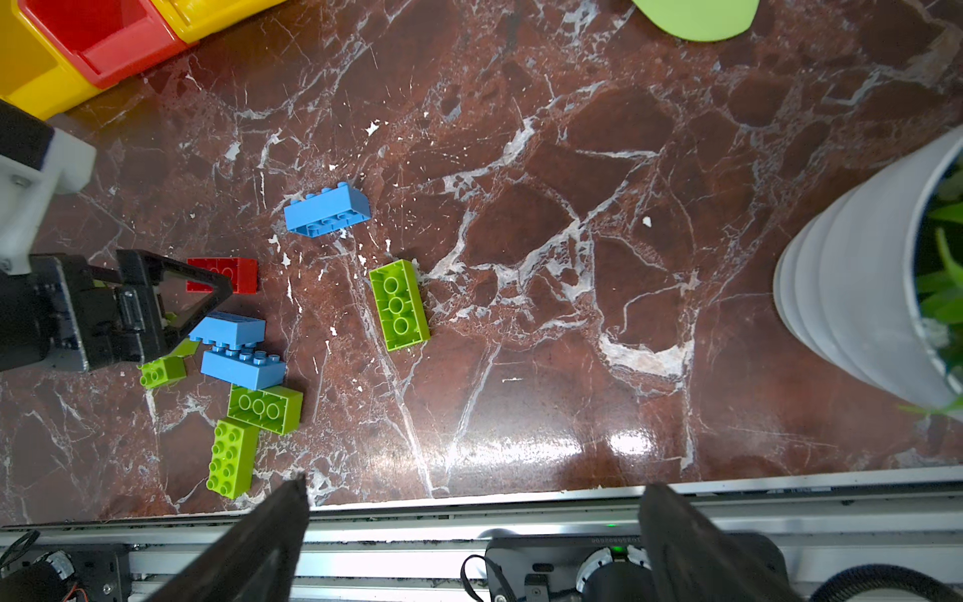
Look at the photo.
Q1. If a robot used the green brick at (392, 279)'s position as its estimate of where the red lego at (238, 268) is, which way would that estimate be off in the image, right or left?
A1. right

Q2. In a horizontally flipped copy of this photo, which side would the red lego at (238, 268) be on compared with the green brick at (392, 279), right or left?
A2. right

Q3. Turn this photo upside down. Is the gripper then to the left or right of the studded blue brick at (332, 209)?
A3. left

Q4. Which way should the camera pan to push the studded blue brick at (332, 209) further from the centre of the view, left or right?
A4. right

